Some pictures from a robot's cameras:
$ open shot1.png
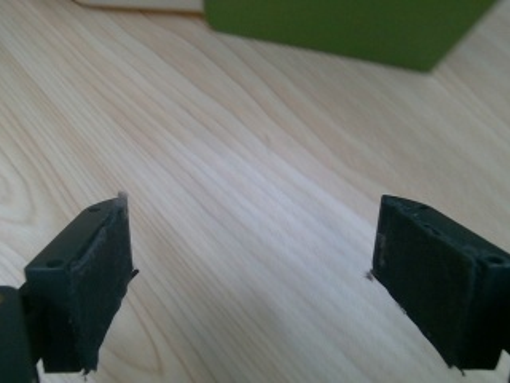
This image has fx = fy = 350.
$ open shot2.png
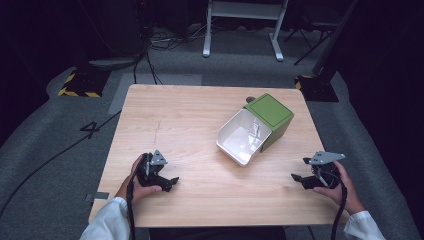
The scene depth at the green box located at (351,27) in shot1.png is 177 mm.
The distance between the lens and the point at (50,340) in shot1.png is 62 mm.
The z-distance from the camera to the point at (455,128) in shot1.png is 201 mm.
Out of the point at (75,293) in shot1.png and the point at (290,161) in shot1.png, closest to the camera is the point at (75,293) in shot1.png.
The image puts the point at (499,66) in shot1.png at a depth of 232 mm.
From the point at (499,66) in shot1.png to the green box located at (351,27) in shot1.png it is 119 mm.
